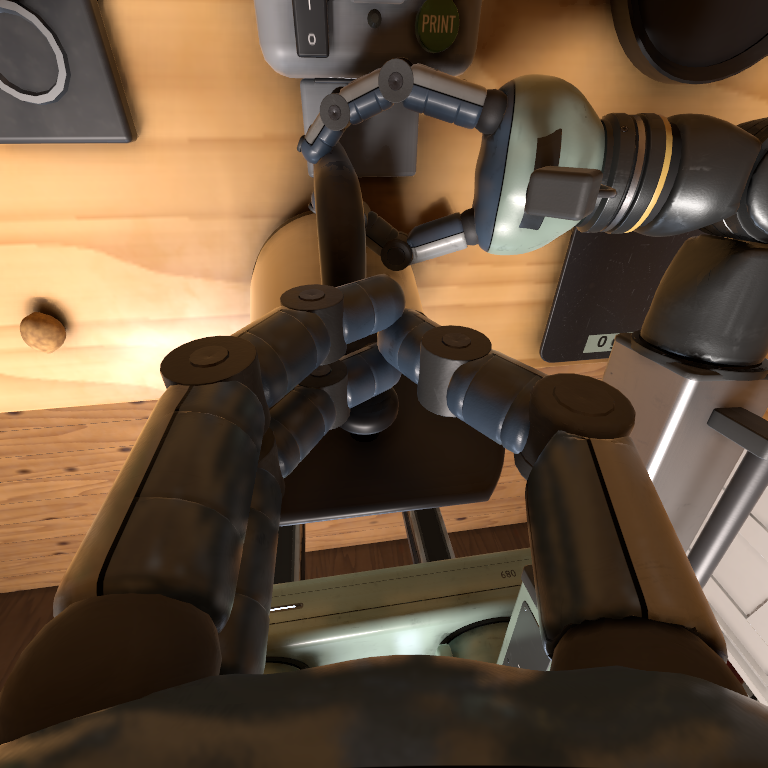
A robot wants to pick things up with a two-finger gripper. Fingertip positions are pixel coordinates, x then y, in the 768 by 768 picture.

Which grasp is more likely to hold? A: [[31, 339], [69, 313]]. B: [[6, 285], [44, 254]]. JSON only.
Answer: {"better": "A", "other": "misses"}

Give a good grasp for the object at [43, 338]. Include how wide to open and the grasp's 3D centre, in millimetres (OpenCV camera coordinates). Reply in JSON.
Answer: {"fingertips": [[10, 291], [80, 359]], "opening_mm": 79, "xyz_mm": [-315, -53, 374]}

